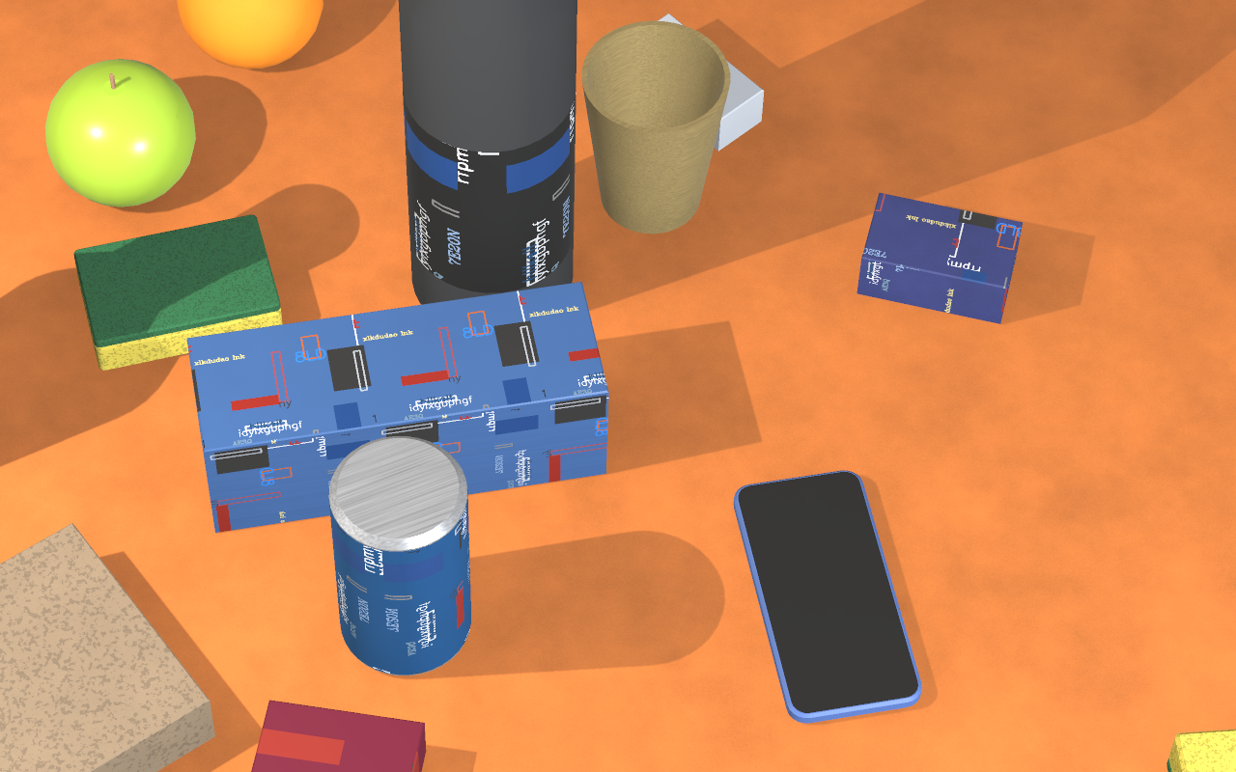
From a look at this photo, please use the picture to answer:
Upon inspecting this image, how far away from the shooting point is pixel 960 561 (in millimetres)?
1675

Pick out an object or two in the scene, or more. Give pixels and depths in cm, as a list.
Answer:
- cup (654,95): 179.2 cm
- can (402,554): 153.4 cm

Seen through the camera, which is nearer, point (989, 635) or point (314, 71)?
point (989, 635)

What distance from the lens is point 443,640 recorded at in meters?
1.609

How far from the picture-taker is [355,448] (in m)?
1.639

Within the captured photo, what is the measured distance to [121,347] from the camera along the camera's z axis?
1.721 metres

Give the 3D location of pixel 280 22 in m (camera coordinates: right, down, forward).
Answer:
(-0.188, -0.202, 1.814)

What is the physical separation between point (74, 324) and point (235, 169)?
0.444 ft

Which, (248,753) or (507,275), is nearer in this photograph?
(248,753)

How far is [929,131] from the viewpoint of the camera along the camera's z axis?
1.846 m

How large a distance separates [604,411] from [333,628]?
0.577ft

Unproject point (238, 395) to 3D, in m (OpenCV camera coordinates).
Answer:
(-0.191, 0.005, 1.636)

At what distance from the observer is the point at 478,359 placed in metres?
1.653

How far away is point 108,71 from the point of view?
176.2cm

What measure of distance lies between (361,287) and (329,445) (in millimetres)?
163

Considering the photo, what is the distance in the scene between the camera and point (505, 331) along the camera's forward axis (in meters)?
1.663

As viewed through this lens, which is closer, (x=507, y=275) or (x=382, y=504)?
(x=382, y=504)

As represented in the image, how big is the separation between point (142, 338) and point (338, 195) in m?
0.154
